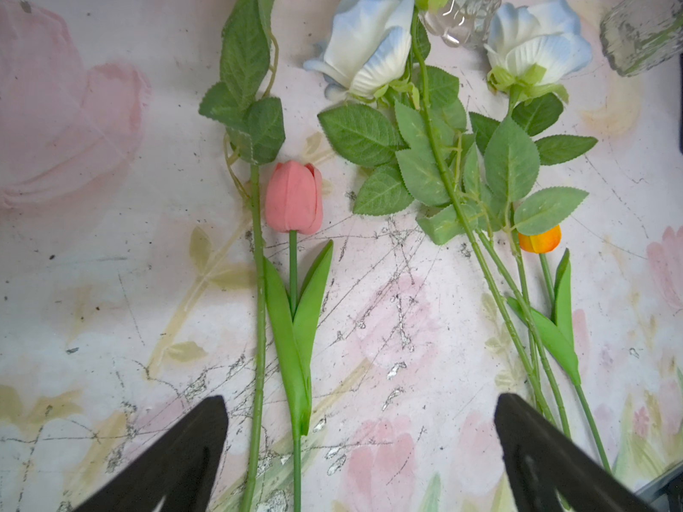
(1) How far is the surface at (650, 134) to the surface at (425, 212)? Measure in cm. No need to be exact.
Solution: About 35 centimeters, straight-line.
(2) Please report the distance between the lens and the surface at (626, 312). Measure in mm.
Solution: Close to 303 millimeters.
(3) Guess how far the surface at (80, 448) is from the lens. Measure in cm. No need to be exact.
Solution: Somewhere near 17 centimeters.
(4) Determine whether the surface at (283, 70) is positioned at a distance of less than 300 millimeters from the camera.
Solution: yes
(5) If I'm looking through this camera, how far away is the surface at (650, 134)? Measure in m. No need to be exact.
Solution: Looks like 0.33 meters.
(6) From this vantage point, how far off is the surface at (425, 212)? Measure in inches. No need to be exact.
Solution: Roughly 9 inches.
